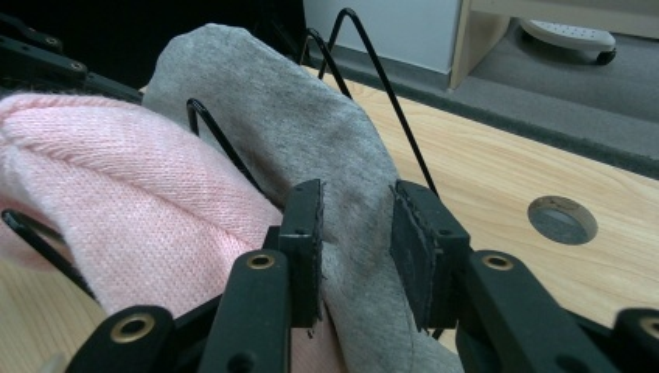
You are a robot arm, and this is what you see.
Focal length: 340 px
The surface at (100,84) is farther from the camera than the grey cloth located at (311,140) by 8.3 centimeters.
The distance between the camera and the surface at (387,289) comes out to 10.5 centimeters.
A straight line from the pink cloth located at (132,210) to the surface at (372,176) would be 7.1 centimeters long.
The depth of the pink cloth located at (132,210) is 9.4 centimeters.
The depth at the surface at (291,224) is 7.8 centimeters.
The surface at (372,176) appears at a camera distance of 10.8 centimeters.
Looking through the camera, the surface at (442,100) is about 136.5 centimeters away.
